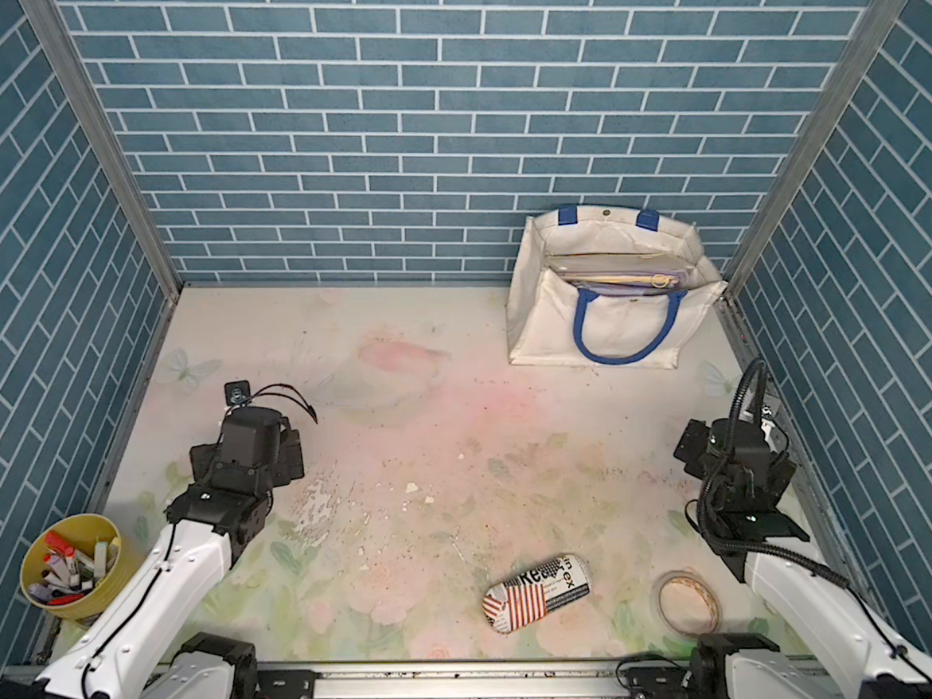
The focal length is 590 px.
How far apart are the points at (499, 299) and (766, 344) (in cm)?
53.3
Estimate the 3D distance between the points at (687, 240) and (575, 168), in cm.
23.2
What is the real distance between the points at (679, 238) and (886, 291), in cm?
30.6
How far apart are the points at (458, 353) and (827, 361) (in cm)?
62.6
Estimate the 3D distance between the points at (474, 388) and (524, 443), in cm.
14.1
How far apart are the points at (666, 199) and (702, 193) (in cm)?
6.7
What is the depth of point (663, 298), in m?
0.915
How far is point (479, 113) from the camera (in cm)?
96.8
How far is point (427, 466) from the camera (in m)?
0.971
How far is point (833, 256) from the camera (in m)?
0.957
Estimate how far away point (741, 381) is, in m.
0.636
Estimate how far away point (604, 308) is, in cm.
93.4
